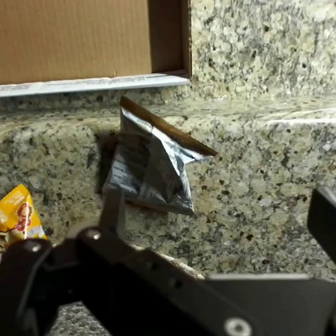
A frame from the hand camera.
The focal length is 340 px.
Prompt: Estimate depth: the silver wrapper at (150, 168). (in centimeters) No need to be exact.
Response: 30

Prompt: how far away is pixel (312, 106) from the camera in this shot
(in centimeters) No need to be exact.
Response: 36

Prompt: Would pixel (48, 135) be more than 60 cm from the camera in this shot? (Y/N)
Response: N.

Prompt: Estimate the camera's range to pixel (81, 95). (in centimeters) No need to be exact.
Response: 41

